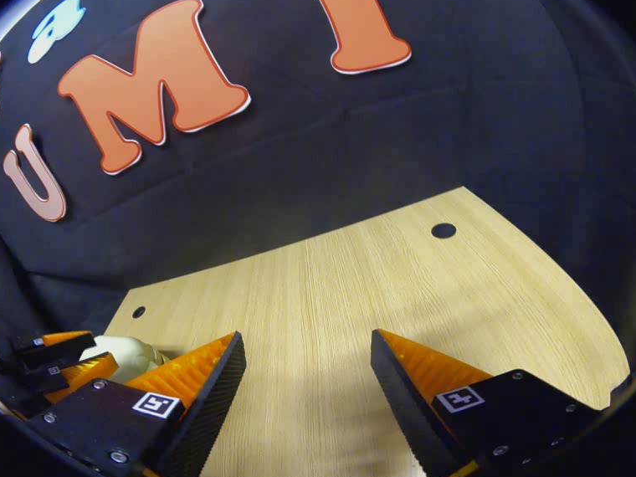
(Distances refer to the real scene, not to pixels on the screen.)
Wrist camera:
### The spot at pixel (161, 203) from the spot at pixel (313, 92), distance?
0.389 metres

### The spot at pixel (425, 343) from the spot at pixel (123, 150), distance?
0.630 metres

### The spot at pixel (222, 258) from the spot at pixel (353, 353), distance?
0.419 metres

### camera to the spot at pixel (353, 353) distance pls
0.352 metres

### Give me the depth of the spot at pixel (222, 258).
0.628 metres

